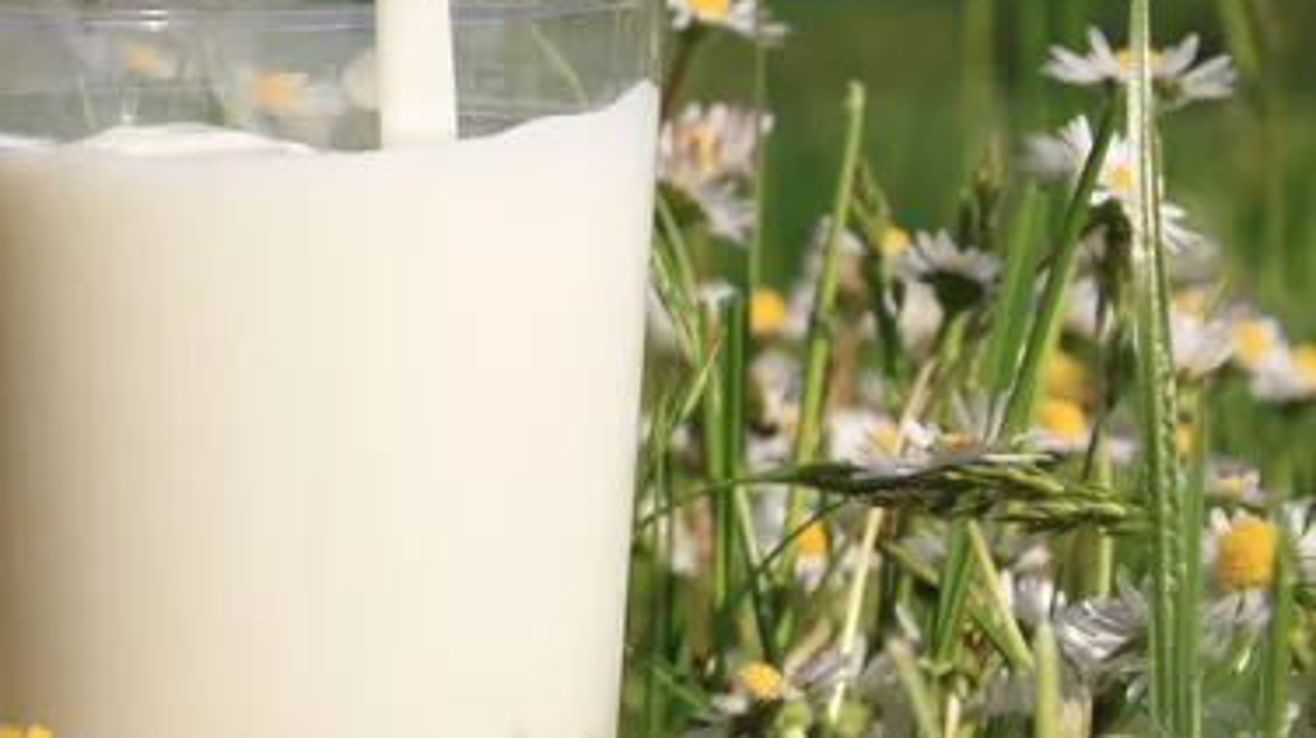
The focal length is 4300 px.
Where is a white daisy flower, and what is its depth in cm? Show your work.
Location: (1163, 71)
Endpoints: (1048, 57), (1233, 78)
Size in the image = √((1233 - 1048)² + (78 - 57)²) = 186 px
Actual size ≈ 2.0 cm
Distance = focal length × actual size / size in the image = 4300 × 2.0 / 186 = 46.2 cm
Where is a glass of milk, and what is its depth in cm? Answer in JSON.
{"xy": [288, 431], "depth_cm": 39.8}
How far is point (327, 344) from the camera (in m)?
0.397
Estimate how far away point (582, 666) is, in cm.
41.9
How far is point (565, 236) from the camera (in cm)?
40.9
